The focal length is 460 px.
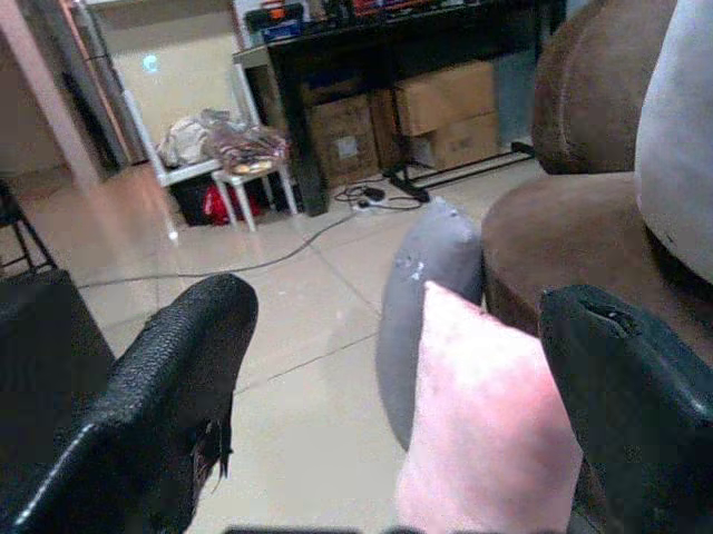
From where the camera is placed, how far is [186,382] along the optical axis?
6.6cm

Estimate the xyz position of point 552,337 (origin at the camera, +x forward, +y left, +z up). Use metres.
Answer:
(0.095, -0.040, -0.015)

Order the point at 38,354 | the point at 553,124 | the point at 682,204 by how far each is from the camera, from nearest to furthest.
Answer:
the point at 682,204 → the point at 553,124 → the point at 38,354

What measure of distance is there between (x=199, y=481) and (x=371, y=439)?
798mm

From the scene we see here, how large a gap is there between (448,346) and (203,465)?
1.573ft

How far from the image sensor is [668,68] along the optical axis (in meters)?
0.341

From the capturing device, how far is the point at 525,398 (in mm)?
417

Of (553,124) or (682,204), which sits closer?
(682,204)

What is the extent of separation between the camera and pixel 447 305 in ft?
1.892

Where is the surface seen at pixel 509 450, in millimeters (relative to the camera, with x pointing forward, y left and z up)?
(430, -142, -176)

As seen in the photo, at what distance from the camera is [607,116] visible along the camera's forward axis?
2.259ft

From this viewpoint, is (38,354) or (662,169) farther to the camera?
(38,354)

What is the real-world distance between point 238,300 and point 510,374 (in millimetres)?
397

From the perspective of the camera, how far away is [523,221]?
2.002ft

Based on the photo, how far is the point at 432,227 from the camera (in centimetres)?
70.8

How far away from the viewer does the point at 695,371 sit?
0.206ft

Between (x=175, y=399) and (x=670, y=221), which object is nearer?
(x=175, y=399)

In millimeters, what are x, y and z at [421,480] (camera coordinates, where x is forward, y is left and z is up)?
(570, -78, -272)

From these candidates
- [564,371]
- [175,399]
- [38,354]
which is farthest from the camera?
[38,354]

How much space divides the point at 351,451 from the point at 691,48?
2.401ft

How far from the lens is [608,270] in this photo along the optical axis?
458 millimetres

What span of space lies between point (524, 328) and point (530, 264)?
0.078 meters

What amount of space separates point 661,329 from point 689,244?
0.374 meters
